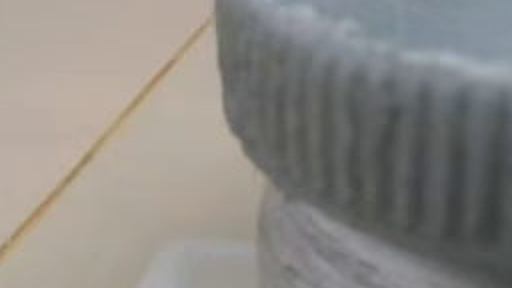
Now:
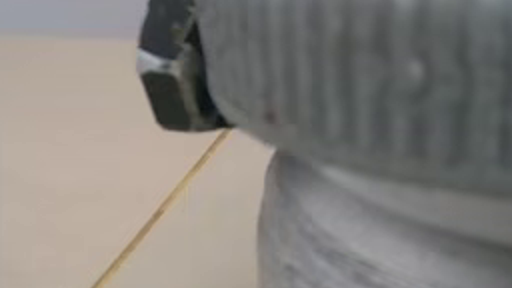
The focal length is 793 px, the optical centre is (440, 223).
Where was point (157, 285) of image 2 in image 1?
[84, 232]
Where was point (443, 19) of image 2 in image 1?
moved
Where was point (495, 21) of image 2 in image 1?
moved
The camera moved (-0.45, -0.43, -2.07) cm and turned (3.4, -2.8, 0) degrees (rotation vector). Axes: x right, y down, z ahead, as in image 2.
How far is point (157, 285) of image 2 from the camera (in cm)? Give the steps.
In image 1: (84, 232)
Lens distortion: small
Corrected for the turn = (84, 232) rotated by (-3.4, 2.8, 0) degrees = (129, 278)
Shift in x = 129 - 157 = -28 px
Pixels from centre = 129 - 440 = -311 px
Depth = (focal length × move right - pixels from centre × move ahead) / shift = (793 × (-0.45) - (-311) × (-2.07)) / (-28) = (-356.85 - 643.77) / (-28) = -1000.62 / (-28) = 35.7 cm
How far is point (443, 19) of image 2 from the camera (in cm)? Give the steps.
In image 1: it moved, so can't triangulate
Depth ≈ 4.7 cm
